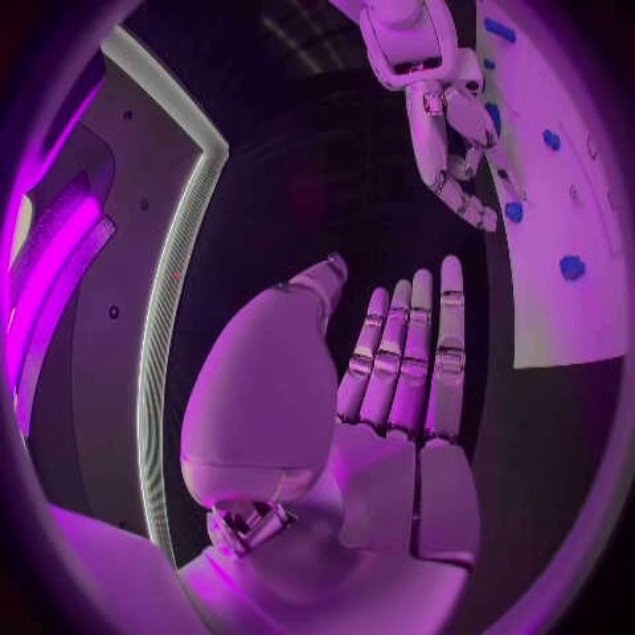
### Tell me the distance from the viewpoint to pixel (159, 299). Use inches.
38.6 in

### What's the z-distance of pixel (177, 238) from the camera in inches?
43.8 in

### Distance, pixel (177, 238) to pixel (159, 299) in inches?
16.5 in

